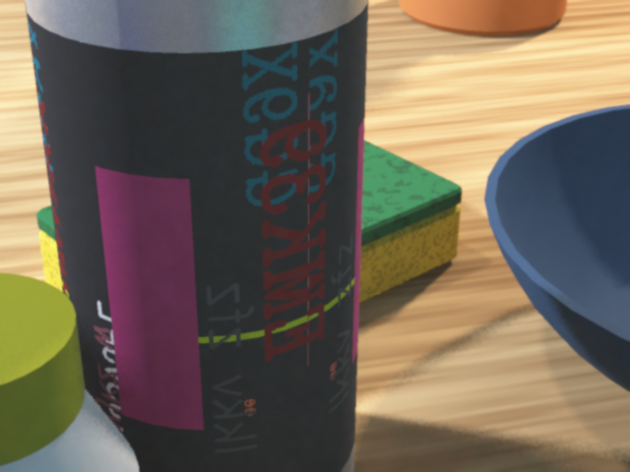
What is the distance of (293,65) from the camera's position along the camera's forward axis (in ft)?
0.613

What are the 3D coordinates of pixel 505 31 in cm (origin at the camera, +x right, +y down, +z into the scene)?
(9.6, -10.3, 54.7)

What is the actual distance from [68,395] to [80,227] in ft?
0.198

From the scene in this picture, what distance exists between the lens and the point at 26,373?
0.142 m

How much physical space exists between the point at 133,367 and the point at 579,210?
178mm

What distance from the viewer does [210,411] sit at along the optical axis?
217mm

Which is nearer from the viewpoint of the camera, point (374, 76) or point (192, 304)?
point (192, 304)

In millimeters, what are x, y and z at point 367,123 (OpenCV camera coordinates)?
(22, -47, 455)

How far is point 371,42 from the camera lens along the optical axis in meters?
0.542

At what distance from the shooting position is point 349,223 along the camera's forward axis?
0.712 feet

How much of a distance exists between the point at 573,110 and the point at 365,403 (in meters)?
0.225

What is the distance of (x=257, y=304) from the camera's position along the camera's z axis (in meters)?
0.206

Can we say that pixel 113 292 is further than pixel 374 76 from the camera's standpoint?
No

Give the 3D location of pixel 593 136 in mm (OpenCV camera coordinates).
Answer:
(90, -32, 350)

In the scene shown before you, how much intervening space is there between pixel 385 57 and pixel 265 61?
0.348 m

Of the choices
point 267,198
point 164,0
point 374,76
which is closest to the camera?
point 164,0

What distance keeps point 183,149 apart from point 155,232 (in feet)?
0.059

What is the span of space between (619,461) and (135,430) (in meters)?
0.125

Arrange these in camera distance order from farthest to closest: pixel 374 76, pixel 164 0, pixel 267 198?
1. pixel 374 76
2. pixel 267 198
3. pixel 164 0

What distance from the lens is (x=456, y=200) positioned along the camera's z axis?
0.344 meters

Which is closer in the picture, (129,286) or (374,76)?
(129,286)

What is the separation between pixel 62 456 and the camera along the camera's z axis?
152 millimetres

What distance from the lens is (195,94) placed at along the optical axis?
18.3 centimetres
